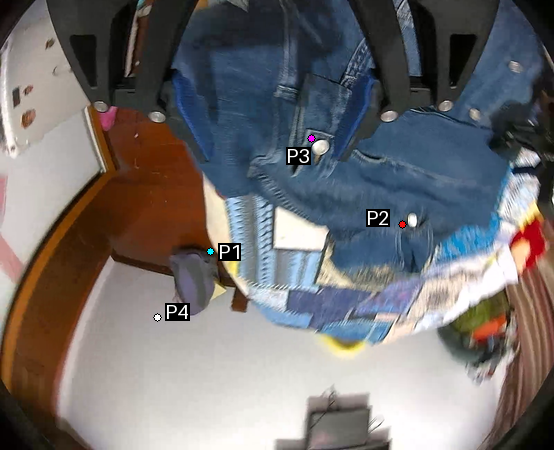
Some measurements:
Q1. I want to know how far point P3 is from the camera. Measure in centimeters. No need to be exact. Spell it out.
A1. twenty-one centimetres

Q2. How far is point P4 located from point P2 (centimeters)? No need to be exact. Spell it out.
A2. one hundred seventy-two centimetres

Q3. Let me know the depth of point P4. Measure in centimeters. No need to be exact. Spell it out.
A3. one hundred thirty-five centimetres

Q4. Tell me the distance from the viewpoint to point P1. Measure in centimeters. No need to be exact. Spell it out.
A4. one hundred forty-one centimetres

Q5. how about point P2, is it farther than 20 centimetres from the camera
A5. yes

